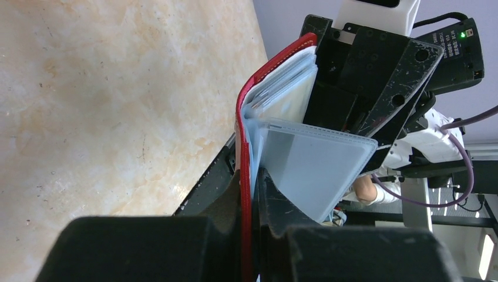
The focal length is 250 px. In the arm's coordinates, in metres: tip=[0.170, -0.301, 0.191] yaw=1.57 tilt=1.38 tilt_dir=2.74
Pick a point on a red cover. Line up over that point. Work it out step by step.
Red cover: at (306, 41)
Where the gripper would land: (253, 174)
Error right in the image ≈ 0.000 m
Error up in the image ≈ 0.079 m
Image right, in the arm's axes = (cos(yaw), sin(yaw)) = (cos(1.57), sin(1.57)) = (0.001, 1.000)
Image up, in the arm's axes = (-sin(yaw), cos(yaw)) = (-1.000, 0.001)
Move = error right × image right + error up × image up = 0.000 × (0.001, 1.000) + 0.079 × (-1.000, 0.001) = (-0.079, 0.000) m
Goal = tip + move = (0.170, -0.301) + (-0.079, 0.000) = (0.091, -0.301) m
Length of the move = √((-0.079)² + 0.000²) = 0.079 m
Lined up to begin with (within 0.02 m)? 0.079 ≥ 0.02, so no
